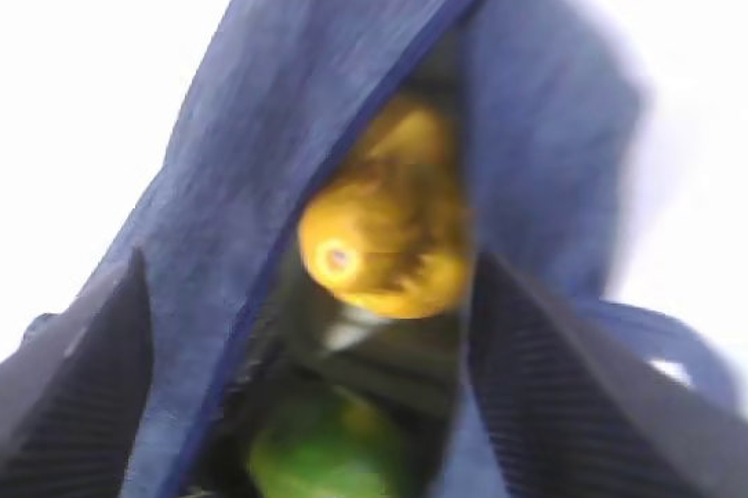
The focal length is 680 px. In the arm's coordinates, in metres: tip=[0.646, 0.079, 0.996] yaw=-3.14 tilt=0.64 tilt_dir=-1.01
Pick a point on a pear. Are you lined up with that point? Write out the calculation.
Pear: at (388, 243)
Where the gripper would land if lowered vertically: (389, 278)
Offset right in the picture ≈ 0.000 m
Offset up in the picture ≈ 0.009 m
Picture right, in the arm's axes = (cos(yaw), sin(yaw)) = (cos(-3.14), sin(-3.14)) = (-1.000, -0.002)
Picture up, in the arm's axes = (-sin(yaw), cos(yaw)) = (0.002, -1.000)
Move = offset right * picture right + offset up * picture up = 0.000 * (-1.000, -0.002) + 0.009 * (0.002, -1.000) = (0.000, -0.009) m
Target = tip + move = (0.646, 0.079) + (0.000, -0.009) = (0.646, 0.070) m
Distance to move = sqrt(0.000^2 + (-0.009)^2) = 0.009 m
Lined up (within 0.02 m)? 0.009 < 0.02, so yes
